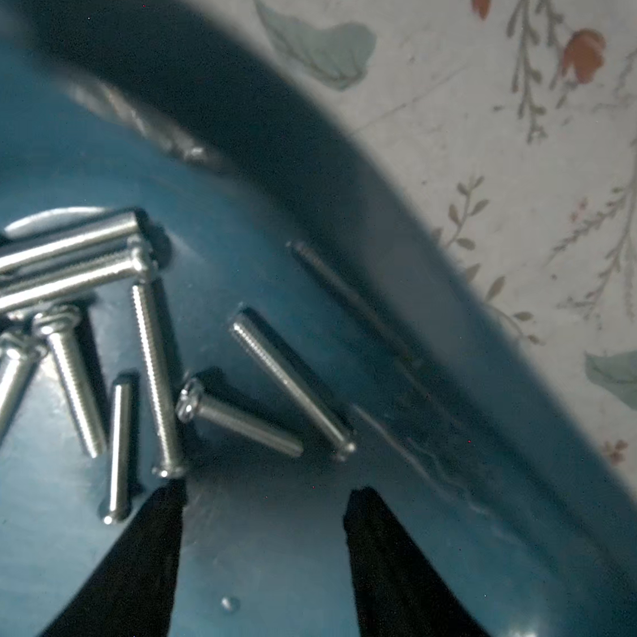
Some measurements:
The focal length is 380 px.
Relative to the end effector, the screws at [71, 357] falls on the left.
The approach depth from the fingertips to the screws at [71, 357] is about 0.5 centimeters.
